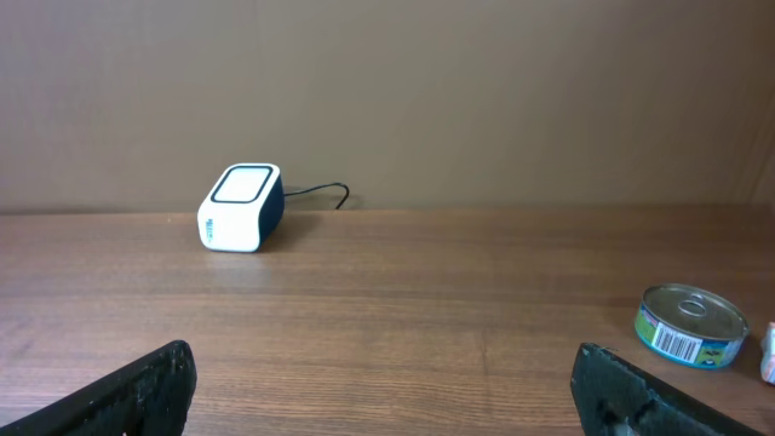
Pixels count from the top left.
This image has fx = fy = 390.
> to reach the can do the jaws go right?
yes
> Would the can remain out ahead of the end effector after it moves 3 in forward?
yes
